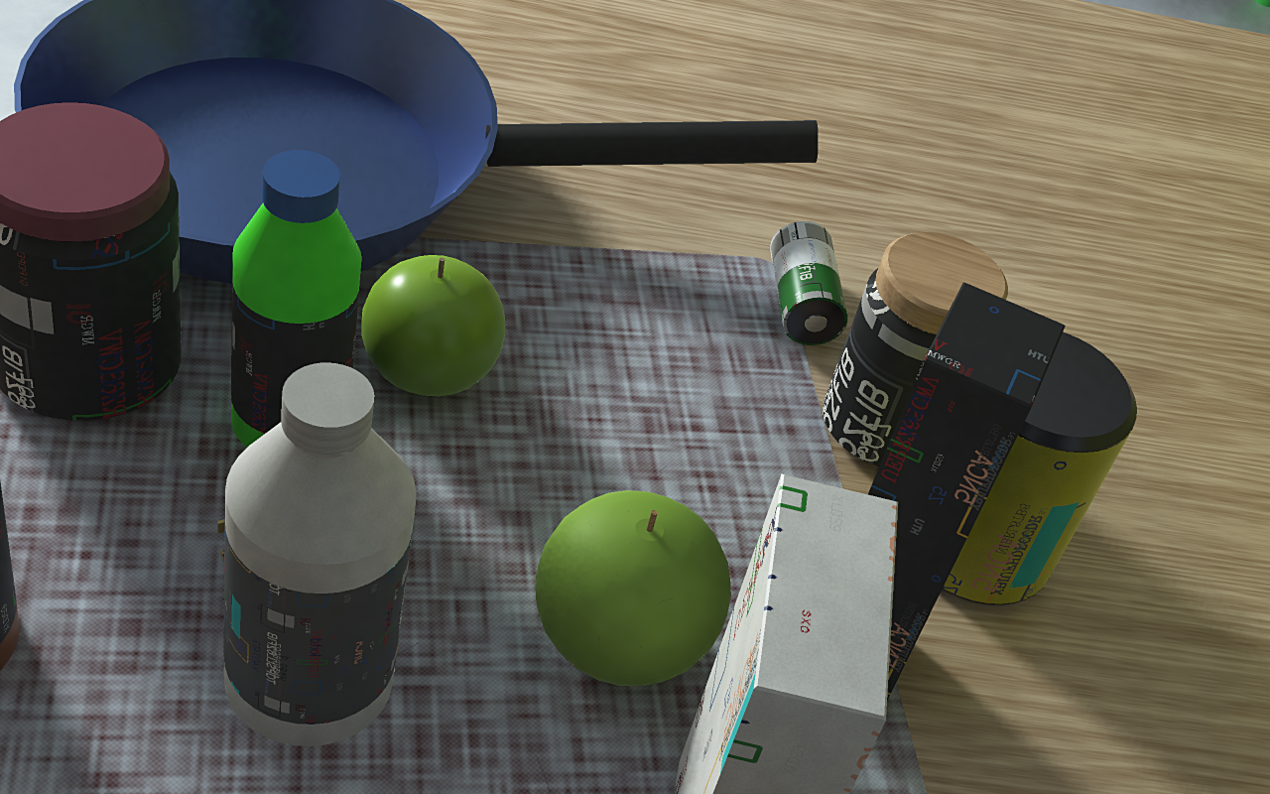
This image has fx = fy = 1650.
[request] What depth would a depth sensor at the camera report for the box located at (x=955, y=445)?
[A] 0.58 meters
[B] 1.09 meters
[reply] A
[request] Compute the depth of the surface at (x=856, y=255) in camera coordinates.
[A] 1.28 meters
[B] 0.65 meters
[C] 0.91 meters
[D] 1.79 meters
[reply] C
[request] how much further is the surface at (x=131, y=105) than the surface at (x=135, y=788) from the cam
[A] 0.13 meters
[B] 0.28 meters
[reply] B
